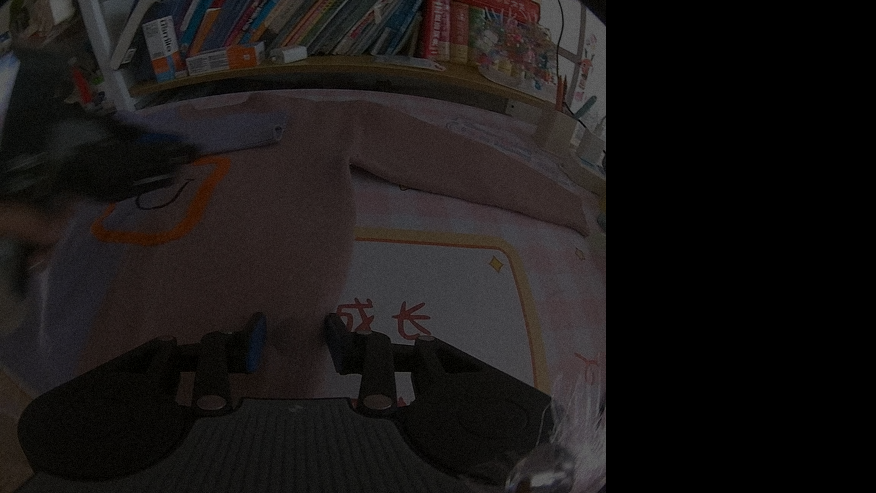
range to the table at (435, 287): 174 millimeters
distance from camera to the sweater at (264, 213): 215 millimeters
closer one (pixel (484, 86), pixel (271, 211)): pixel (271, 211)
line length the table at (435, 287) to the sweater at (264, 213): 136 millimeters
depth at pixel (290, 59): 403 millimeters
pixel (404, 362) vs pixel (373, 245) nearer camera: pixel (404, 362)
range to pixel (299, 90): 407 millimeters
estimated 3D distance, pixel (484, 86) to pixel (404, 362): 500 millimeters
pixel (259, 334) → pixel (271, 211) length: 121 millimeters
